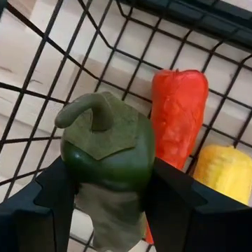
What's the distance between the green pepper at [108, 146] and the spot at [145, 174] (cm)? Format: JSON

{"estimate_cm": 1.7}

What depth does the camera see the green pepper at [108, 146] at (cm)? Format: JSON

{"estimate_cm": 8.2}

Estimate depth: the spot at [27, 188]. Report lengths in cm. Format: JSON

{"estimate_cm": 6.4}

